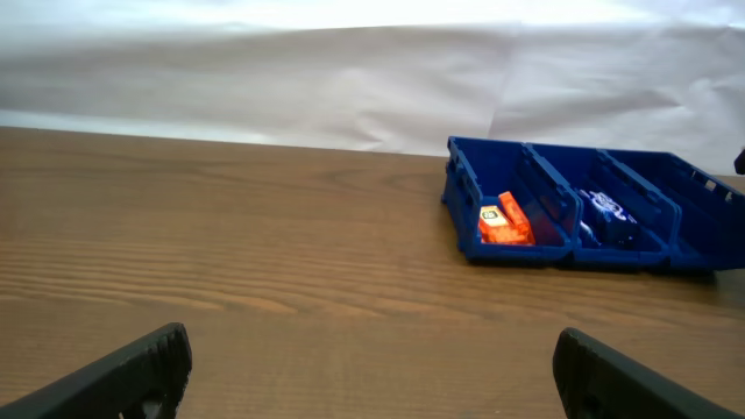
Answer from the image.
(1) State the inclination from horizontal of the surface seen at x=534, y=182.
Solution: 87°
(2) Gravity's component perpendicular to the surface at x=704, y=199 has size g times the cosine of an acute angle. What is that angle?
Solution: 87°
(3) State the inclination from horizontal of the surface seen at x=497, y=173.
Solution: 86°
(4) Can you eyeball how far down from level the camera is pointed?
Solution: 32°
